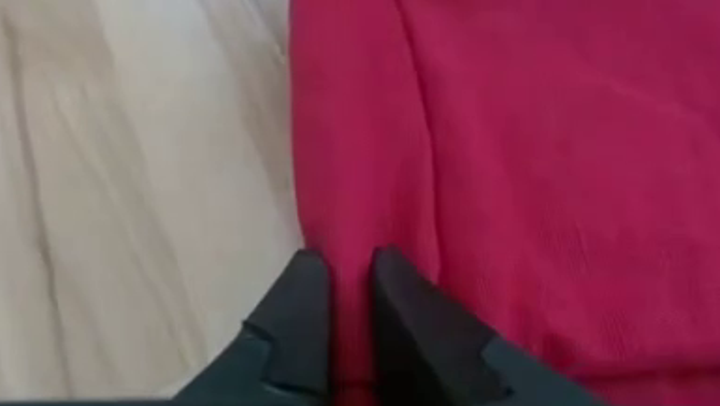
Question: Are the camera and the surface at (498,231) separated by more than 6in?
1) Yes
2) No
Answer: 2)

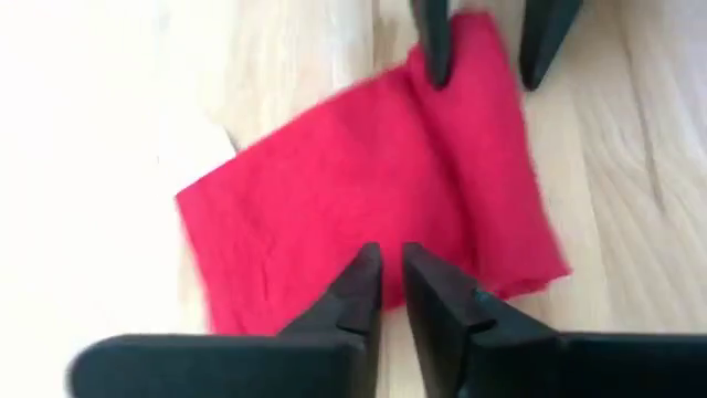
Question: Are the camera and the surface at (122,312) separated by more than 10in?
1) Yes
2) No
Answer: 2)

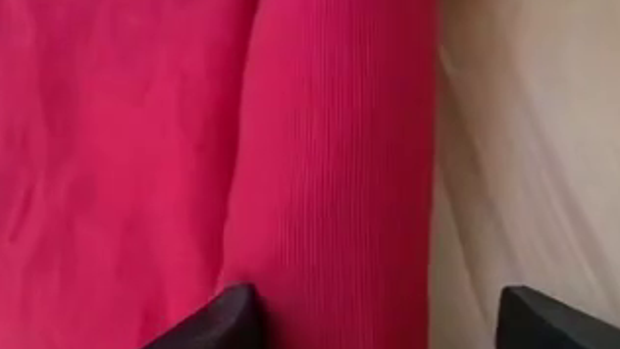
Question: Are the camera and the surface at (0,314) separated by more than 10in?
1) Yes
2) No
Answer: 2)

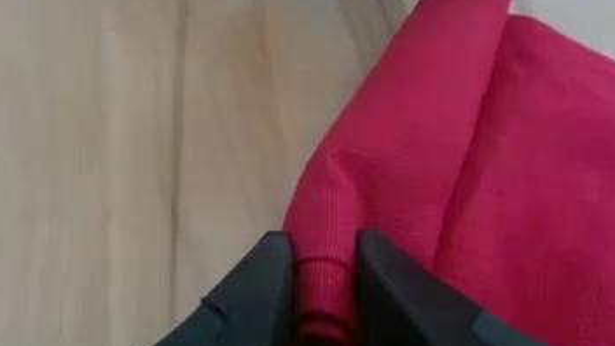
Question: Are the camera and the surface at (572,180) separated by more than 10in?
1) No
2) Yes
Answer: 1)

